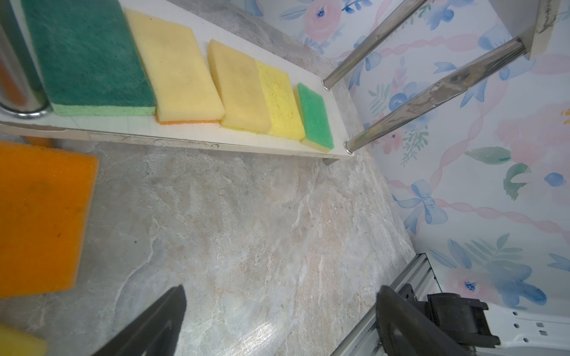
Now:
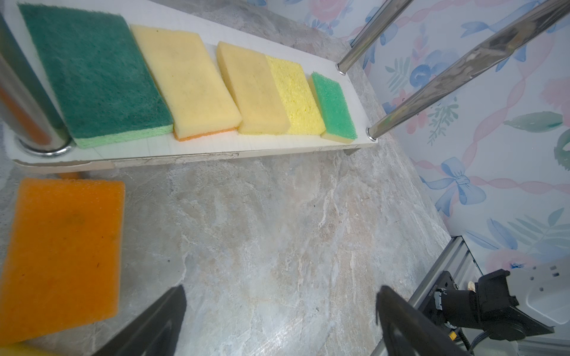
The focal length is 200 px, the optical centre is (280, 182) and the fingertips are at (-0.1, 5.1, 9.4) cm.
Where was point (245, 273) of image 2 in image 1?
[214, 263]
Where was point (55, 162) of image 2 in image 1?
[28, 124]
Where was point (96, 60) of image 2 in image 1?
[84, 34]
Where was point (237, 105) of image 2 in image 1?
[221, 99]
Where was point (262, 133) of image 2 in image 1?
[244, 129]
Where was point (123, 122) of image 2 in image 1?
[105, 96]
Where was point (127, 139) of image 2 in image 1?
[107, 114]
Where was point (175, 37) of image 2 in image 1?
[168, 27]
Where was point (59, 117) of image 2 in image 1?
[39, 80]
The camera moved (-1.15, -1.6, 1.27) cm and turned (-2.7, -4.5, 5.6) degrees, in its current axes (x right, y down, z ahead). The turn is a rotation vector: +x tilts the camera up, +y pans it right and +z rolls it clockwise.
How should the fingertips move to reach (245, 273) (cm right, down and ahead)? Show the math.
In image 1: (214, 263)
Lens distortion: small
With the camera's turn undone = (214, 263) rotated by (2.7, 4.5, -5.6) degrees = (239, 256)
Shift in y = 256 - 273 = -17 px
Pixels from centre = 256 - 182 = 74 px
Depth = (focal length * move down - pixels from centre * move ahead) / shift = (200 * (-1.6) - 74 * 1.27) / (-17) = (-320 - 93.98) / (-17) = -413.98 / (-17) = 24.4 cm
Right of the camera ~ -4.2 cm
Down from the camera ~ 10.4 cm
Offset = (right, down, depth) - fingertips = (-4.2, 10.4, 24.4) - (-0.1, 5.1, 9.4) = (-4.1, 5.3, 15.0) cm
Would the fingertips close on that exact spot? no
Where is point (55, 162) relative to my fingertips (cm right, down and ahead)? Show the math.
In image 1: (28, 124)
Lens distortion: small, but non-square pixels can throw off triangulation
Depth ~ 14.9 cm
Right of the camera = (x - centre x) * depth / focal length = (55 - 280) * 14.9 / 200 = -16.8 cm
Down from the camera = (y - centre y) * depth / focal length = (162 - 182) * 14.9 / 200 = -1.5 cm
Offset = (right, down, depth) - fingertips = (-16.8, -1.5, 14.9) - (-0.1, 5.1, 9.4) = (-16.7, -6.6, 5.5) cm
Would the fingertips close on that exact spot? no
